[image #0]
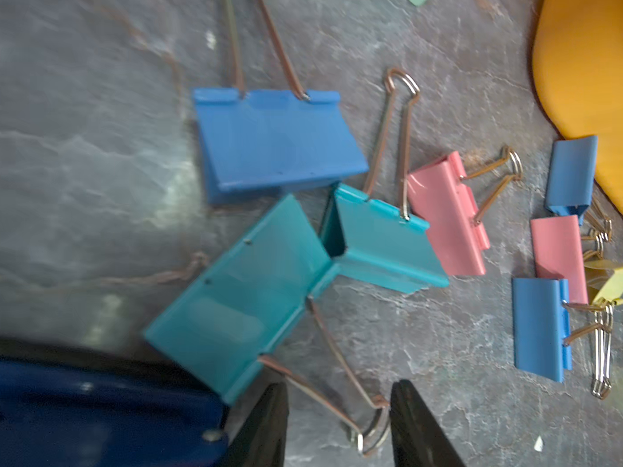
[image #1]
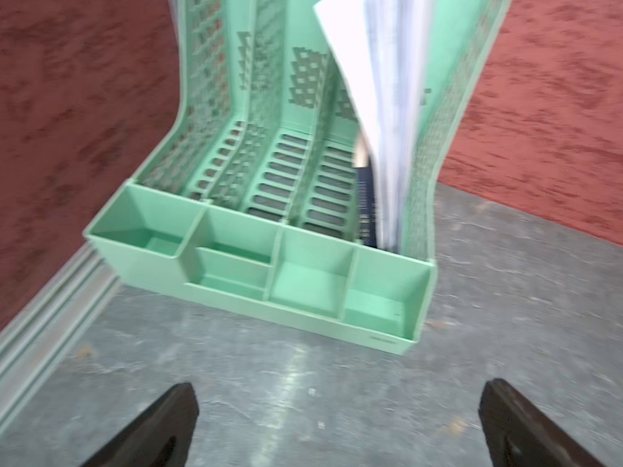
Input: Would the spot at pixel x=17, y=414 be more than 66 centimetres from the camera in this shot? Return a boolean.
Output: false
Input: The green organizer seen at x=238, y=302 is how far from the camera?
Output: about 32.4 centimetres
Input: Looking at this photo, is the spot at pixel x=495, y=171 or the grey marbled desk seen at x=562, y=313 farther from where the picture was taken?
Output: the spot at pixel x=495, y=171
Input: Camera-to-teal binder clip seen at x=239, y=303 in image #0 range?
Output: about 8.6 centimetres
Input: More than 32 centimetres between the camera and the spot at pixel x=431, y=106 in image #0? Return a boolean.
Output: false
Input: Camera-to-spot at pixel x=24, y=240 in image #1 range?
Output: about 35.2 centimetres
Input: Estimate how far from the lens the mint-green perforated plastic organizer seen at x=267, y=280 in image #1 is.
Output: about 33.8 centimetres
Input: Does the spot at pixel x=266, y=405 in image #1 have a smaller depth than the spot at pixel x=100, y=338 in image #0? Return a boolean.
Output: false
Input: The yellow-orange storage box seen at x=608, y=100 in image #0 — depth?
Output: about 16.5 centimetres
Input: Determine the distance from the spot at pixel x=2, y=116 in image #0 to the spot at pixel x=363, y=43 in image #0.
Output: about 12.9 centimetres
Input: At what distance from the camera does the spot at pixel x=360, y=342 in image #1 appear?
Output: about 33.4 centimetres
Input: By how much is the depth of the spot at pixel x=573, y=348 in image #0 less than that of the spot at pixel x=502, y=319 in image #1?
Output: 17.5 centimetres
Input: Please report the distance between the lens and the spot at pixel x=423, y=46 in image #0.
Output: about 15.2 centimetres
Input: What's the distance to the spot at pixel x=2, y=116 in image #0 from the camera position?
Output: about 8.5 centimetres
